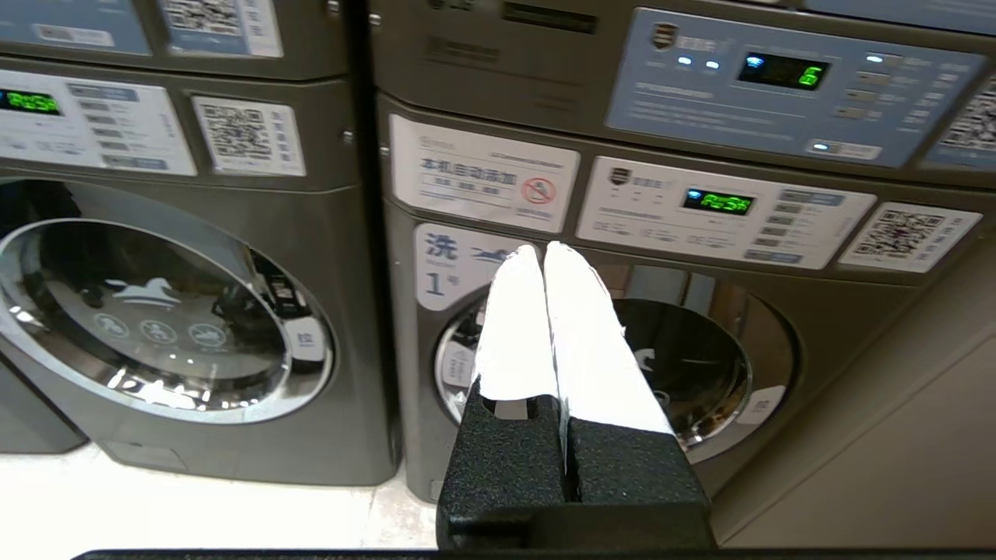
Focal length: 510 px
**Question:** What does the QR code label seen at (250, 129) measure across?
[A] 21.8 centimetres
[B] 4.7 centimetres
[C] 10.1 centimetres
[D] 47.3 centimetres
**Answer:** C

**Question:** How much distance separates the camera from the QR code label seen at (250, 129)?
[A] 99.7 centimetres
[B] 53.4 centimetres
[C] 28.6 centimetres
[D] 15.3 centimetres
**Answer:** B

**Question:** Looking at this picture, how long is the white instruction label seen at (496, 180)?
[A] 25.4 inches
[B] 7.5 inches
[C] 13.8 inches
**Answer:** B

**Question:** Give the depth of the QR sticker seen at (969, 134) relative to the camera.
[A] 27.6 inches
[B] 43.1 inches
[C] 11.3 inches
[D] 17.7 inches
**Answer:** D

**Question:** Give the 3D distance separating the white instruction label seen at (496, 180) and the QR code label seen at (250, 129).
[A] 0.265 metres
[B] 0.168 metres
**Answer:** A

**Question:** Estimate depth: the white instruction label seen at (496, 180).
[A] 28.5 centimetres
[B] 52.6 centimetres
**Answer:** B

